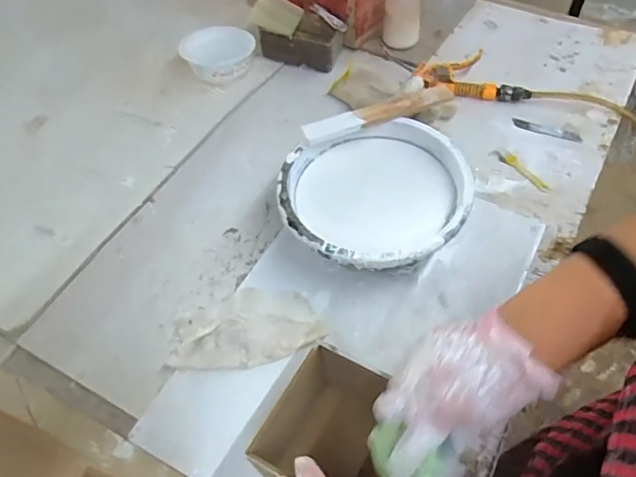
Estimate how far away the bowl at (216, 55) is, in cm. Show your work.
Edges: (177, 50), (255, 50)
True size ≈ 12.4 cm
Size in the image = 255 − 177 = 78 px
Focal length ≈ 510 px
Depth = focal length × true size / size in the image = 510 × 12.4 / 78 = 81.1 cm
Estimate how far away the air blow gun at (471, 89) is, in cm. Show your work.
Edges: (413, 74), (532, 92)
True size ≈ 19.5 cm
Size in the image = √((532 − 413)² + (92 − 74)²) = 120 px
Depth = focal length × true size / size in the image = 510 × 19.5 / 120 = 82.9 cm
